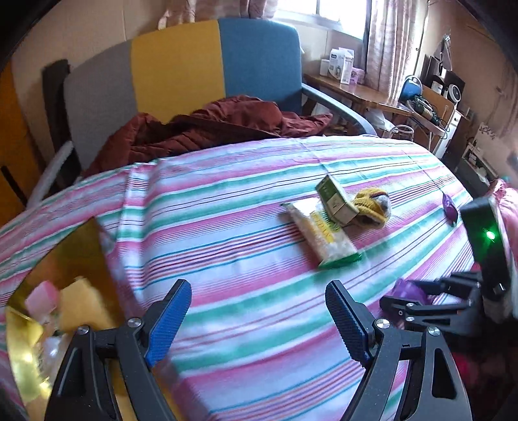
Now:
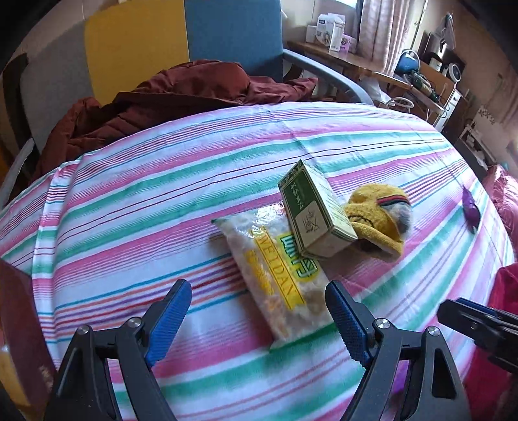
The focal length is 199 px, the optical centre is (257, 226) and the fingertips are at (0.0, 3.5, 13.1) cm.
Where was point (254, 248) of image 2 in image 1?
[307, 216]
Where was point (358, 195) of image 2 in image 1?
[359, 194]
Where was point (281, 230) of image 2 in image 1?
[320, 209]
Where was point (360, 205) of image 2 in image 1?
[360, 199]
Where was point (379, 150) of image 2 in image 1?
[376, 170]
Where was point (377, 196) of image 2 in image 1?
[370, 193]
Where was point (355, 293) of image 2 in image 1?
[361, 247]
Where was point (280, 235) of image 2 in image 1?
[319, 211]
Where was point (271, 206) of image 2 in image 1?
[313, 198]
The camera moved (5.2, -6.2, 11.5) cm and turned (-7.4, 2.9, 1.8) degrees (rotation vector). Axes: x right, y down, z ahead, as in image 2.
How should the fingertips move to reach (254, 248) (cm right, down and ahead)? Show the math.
Match in image 1: (307, 216)
Lens distortion: small
Without the rotation = (307, 216) rotated by (7.4, -2.9, -1.8) degrees = (296, 189)
Disparity in y = 189 - 248 = -59 px
Pixels from centre = 189 - 226 = -37 px
Depth = (focal length × move down - pixels from centre × move ahead) / disparity = (199 × (-6.2) - (-37) × 11.5) / (-59) = (-1233.8 - (-425.5)) / (-59) = -808.3 / (-59) = 13.7 cm
Right of the camera = (x - centre x) × depth / focal length = (254 - 257) × 13.7 / 199 = -0.2 cm
Down from the camera = (y - centre y) × depth / focal length = (248 - 226) × 13.7 / 199 = 1.5 cm
From the fingertips = (right, down, depth) - fingertips = (-0.2, 1.5, 13.7) - (0.0, 3.5, 13.1) = (-0.2, -2.0, 0.6) cm
Would closing now pinch that exact spot? maybe
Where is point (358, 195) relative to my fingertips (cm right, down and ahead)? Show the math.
Match in image 1: (359, 194)
Lens distortion: too large to triangulate
Estimated depth ≈ 15.5 cm
Right of the camera ≈ 8.7 cm
Down from the camera ≈ -2.7 cm
From the fingertips = (right, down, depth) - fingertips = (8.7, -2.7, 15.5) - (0.0, 3.5, 13.1) = (8.7, -6.2, 2.4) cm
Would closing now pinch that exact spot? no
